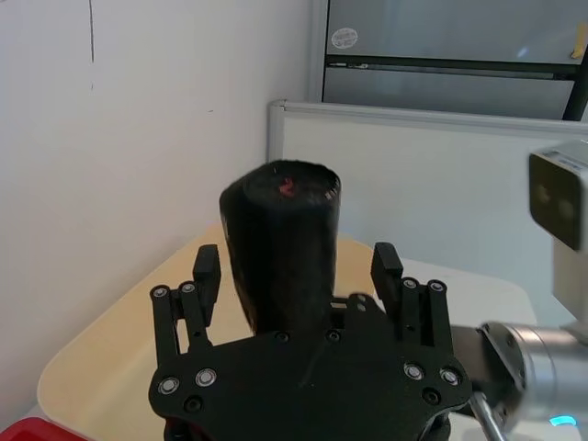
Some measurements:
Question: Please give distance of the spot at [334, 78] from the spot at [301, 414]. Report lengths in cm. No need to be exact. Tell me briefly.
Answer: Estimated: 108 cm.

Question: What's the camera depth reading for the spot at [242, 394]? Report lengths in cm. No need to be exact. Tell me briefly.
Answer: The spot at [242, 394] sits about 10 cm away.

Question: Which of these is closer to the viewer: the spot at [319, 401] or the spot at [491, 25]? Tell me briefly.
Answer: The spot at [319, 401] is nearer.

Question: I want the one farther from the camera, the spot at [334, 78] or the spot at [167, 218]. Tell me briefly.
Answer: Looks like the spot at [334, 78].

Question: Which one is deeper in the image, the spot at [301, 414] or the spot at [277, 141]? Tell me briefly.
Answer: The spot at [277, 141] is the farther one.

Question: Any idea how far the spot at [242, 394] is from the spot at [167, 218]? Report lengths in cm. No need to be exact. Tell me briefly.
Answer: Straight line: 46 cm.

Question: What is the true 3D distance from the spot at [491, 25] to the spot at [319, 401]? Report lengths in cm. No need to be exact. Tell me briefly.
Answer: The distance is about 111 cm.

